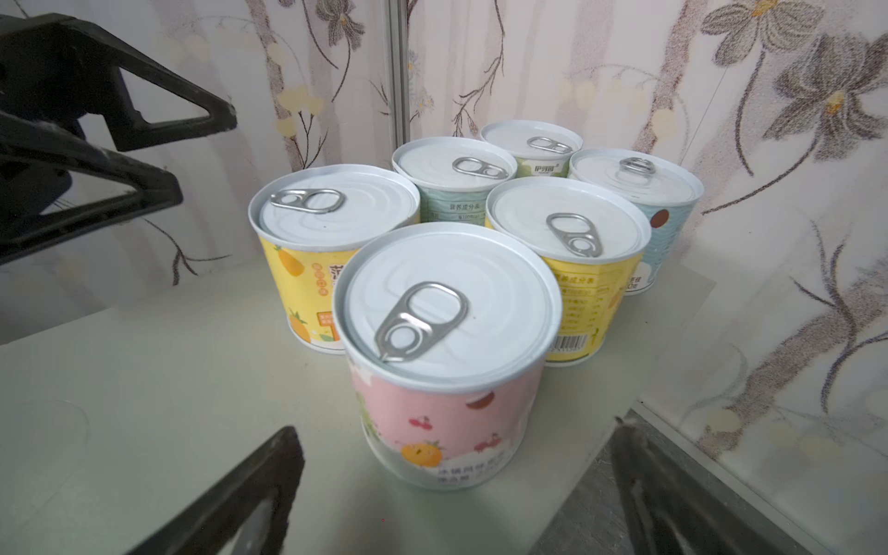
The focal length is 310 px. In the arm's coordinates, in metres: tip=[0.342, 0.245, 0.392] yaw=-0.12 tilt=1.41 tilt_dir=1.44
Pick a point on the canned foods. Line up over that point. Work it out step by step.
Canned foods: at (480, 288)
Spot straight below the gripper: (452, 445)
Error right in the picture ≈ 0.009 m
Error up in the picture ≈ 0.037 m
Picture right, in the arm's axes = (cos(yaw), sin(yaw)) = (cos(-0.12), sin(-0.12)) = (0.993, -0.120)
Picture up, in the arm's axes = (-sin(yaw), cos(yaw)) = (0.120, 0.993)
Move = error right * picture right + error up * picture up = 0.009 * (0.993, -0.120) + 0.037 * (0.120, 0.993) = (0.013, 0.036) m
Target = tip + move = (0.342, 0.245) + (0.013, 0.036) = (0.355, 0.281) m
Length of the move = sqrt(0.013^2 + 0.036^2) = 0.038 m
Lined up before the move (within 0.02 m)? 0.038 >= 0.02, so no
